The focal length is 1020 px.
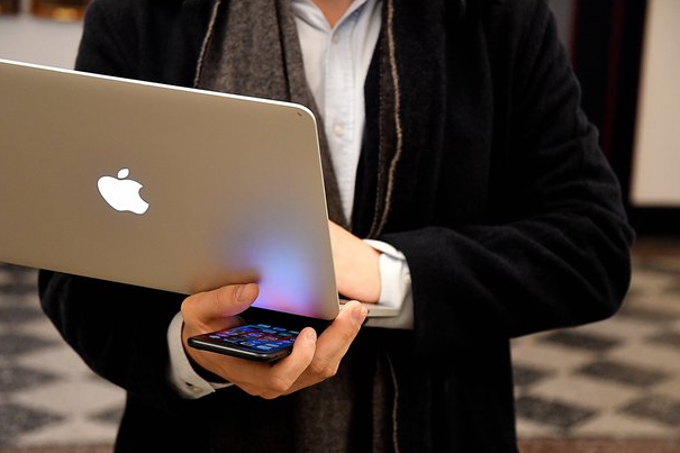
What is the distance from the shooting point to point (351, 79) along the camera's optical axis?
1220 mm

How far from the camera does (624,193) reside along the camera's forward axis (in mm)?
6211

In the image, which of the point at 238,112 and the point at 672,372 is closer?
the point at 238,112

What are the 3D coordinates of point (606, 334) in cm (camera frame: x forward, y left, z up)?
(453, -118, -48)

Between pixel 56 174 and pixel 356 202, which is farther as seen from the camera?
pixel 356 202

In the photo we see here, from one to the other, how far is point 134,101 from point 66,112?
76 mm

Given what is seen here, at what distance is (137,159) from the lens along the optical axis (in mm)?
921

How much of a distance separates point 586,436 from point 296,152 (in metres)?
2.75

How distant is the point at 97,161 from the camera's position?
944mm

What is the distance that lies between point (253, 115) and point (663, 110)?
5632mm

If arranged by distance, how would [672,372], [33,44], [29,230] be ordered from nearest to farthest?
[29,230], [672,372], [33,44]

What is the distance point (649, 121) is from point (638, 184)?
379mm

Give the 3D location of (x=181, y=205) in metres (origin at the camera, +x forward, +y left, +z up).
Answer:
(0.93, 0.14, 0.02)

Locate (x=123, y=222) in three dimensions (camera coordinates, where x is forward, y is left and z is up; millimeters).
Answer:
(967, 205, 4)

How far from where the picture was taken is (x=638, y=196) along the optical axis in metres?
6.19

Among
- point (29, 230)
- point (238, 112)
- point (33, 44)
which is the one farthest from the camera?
point (33, 44)

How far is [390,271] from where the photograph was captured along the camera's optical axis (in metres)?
1.12

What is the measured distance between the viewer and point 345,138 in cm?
120

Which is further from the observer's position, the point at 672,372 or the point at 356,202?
the point at 672,372

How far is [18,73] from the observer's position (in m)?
0.93

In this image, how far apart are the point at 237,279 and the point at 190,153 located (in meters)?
0.14

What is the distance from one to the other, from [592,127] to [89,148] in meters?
0.63

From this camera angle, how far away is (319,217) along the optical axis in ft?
2.91
